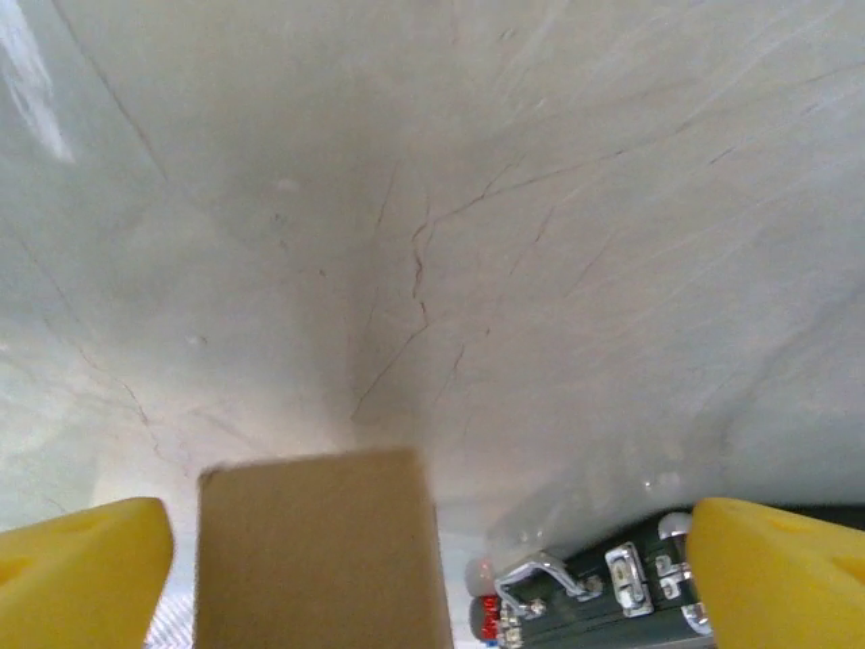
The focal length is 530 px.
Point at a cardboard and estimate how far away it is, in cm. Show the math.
Position in the image: (319, 546)
Edge pixels: (199, 549), (437, 549)
Span in pixels = 437 - 199 = 238 px
True span ≈ 4.2 cm
Distance = focal length * true span / span in pixels = 530 * 4.2 / 238 = 9.4 cm
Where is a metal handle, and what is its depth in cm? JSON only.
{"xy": [542, 561], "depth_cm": 37.7}
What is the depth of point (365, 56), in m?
0.08
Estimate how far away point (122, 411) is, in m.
0.17
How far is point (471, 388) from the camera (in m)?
0.17
